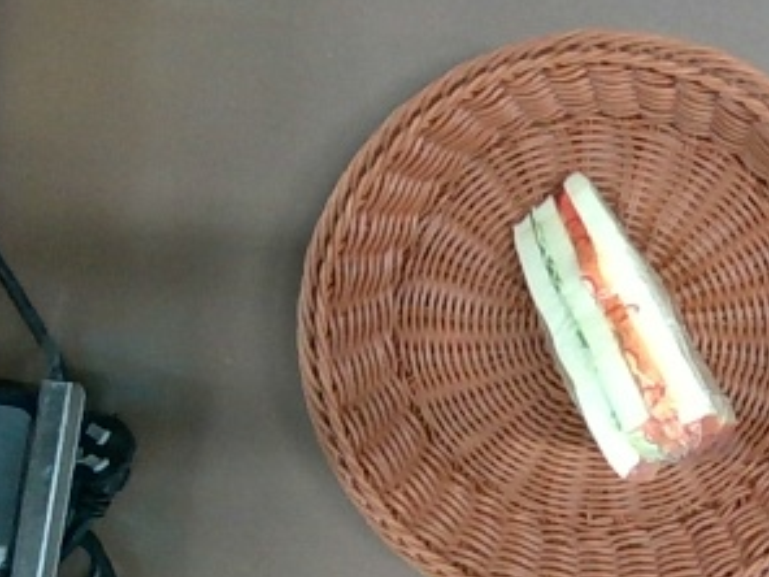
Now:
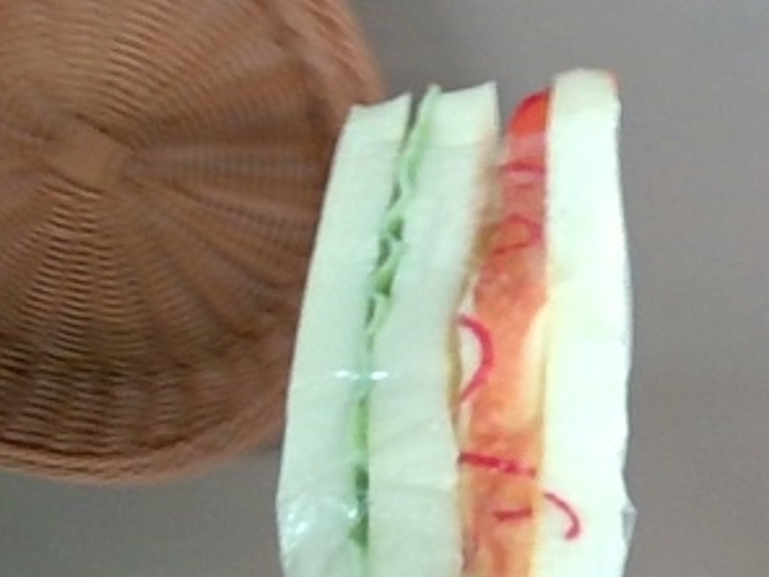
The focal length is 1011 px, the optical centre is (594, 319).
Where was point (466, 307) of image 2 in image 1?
out of view
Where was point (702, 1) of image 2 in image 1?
out of view
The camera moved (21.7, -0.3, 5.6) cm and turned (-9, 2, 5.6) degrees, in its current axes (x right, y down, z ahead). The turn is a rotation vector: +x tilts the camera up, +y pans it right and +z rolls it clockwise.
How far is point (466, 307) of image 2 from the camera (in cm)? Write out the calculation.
In image 1: out of view, so can't triangulate
Depth ~ 14.4 cm
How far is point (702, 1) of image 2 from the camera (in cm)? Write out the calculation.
In image 1: out of view, so can't triangulate
Depth ~ 46.1 cm
